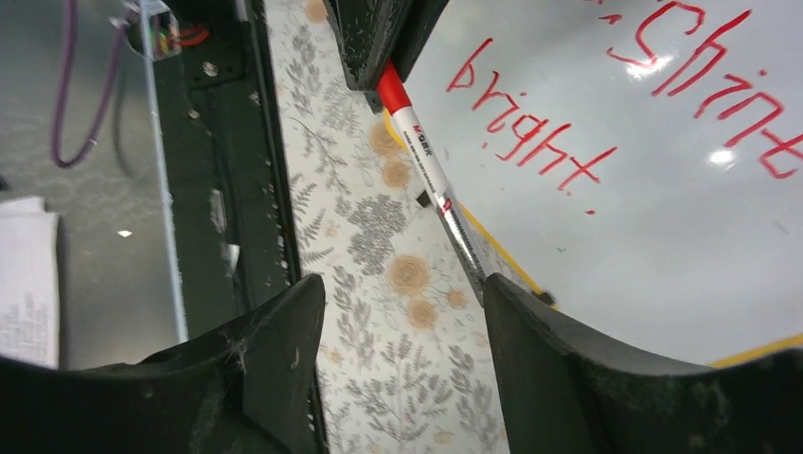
The left-right offset of the marker at pixel 391,90 with respect to the end effector is 0.5 cm to the left.
From the lens, the marker at pixel 391,90 is about 18.0 cm away.
